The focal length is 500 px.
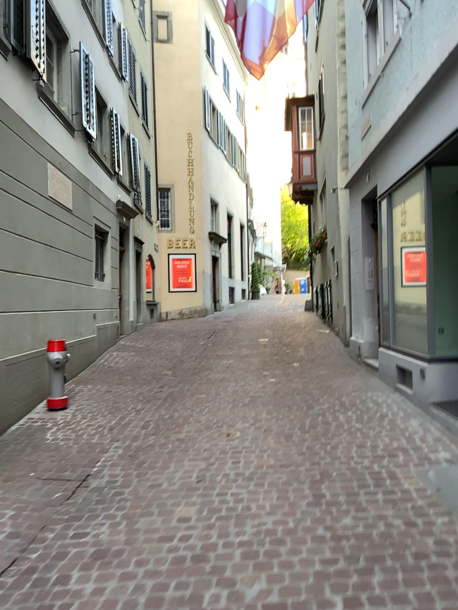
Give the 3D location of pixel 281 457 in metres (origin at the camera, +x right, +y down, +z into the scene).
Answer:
(0.40, 1.19, 3.76)

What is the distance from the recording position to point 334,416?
469 cm

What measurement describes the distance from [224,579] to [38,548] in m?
1.13

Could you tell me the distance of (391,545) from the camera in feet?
8.09

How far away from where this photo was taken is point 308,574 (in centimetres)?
229

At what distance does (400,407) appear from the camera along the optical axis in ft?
16.2

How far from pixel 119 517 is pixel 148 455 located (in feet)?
3.29

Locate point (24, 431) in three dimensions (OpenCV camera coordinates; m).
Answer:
(-1.91, 1.25, 4.72)

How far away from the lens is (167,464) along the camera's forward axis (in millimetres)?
3803

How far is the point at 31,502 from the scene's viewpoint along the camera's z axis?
3309 millimetres

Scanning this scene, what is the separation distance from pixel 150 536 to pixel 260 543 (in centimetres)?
62

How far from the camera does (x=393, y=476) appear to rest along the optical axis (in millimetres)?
3281

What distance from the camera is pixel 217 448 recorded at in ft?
13.4

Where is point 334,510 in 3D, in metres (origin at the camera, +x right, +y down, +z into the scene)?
(0.60, 1.21, 2.87)

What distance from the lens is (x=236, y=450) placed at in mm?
3996

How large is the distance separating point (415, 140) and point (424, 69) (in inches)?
33.2
